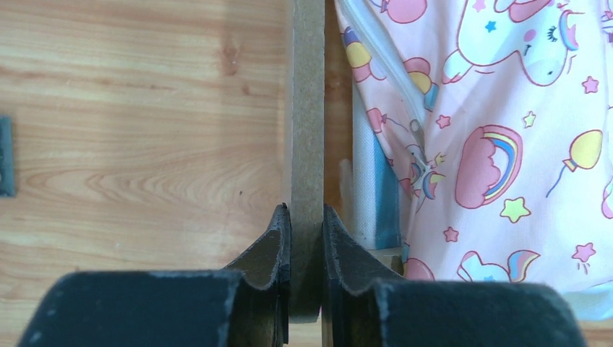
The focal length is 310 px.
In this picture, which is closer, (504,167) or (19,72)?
(504,167)

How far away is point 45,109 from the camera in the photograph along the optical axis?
246mm

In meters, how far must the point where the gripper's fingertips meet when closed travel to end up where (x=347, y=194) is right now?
0.121

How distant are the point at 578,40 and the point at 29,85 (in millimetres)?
410

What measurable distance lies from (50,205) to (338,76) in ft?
0.844

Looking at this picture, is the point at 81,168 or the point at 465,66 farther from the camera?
the point at 81,168

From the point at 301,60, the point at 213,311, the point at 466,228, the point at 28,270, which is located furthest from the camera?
the point at 28,270

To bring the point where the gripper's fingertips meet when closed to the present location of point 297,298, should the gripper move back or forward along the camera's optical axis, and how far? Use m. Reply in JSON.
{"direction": "back", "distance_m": 0.034}

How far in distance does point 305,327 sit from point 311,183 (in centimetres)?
18.7

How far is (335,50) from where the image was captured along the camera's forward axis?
0.922 ft

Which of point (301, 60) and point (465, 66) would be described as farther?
point (465, 66)

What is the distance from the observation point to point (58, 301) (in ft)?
0.105

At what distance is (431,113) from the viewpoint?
0.226 metres

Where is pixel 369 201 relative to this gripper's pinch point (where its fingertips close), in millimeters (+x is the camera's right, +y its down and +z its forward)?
(45, 1, 89)

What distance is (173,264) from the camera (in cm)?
25.0

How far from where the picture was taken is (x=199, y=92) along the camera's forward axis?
0.263m

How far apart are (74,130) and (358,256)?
26.6 centimetres

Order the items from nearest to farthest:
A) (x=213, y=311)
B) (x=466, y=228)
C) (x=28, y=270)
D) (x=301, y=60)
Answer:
(x=213, y=311) → (x=301, y=60) → (x=466, y=228) → (x=28, y=270)

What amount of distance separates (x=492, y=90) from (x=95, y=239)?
12.52 inches

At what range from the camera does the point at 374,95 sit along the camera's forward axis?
23.2 centimetres

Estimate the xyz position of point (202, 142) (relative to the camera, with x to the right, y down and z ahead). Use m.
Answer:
(-0.091, -0.028, 0.260)

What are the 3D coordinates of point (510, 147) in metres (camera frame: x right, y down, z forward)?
(0.133, -0.019, 0.207)

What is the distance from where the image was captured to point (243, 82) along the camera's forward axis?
0.882 feet

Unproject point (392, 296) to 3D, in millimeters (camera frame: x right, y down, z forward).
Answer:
(9, 14, 35)

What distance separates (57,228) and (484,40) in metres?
0.350

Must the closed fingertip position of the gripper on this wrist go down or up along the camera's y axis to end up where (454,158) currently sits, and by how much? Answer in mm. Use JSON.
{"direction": "up", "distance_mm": 30}

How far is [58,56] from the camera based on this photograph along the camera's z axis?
0.250 meters
